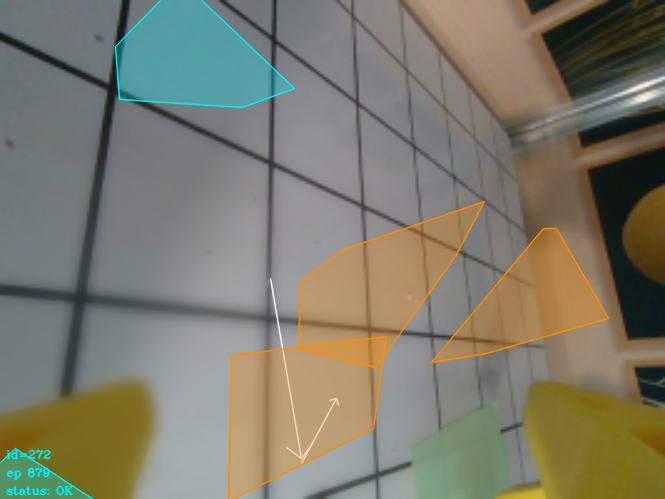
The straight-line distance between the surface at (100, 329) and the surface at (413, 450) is 25.4 cm.
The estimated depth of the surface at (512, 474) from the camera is 46.4 cm.
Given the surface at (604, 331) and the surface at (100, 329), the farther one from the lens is the surface at (604, 331).
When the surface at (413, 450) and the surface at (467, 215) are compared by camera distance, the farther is the surface at (467, 215).
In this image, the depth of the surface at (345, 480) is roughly 25.8 cm.
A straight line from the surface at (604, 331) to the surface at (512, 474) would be 35.2 cm long.
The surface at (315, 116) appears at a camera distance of 31.4 cm.
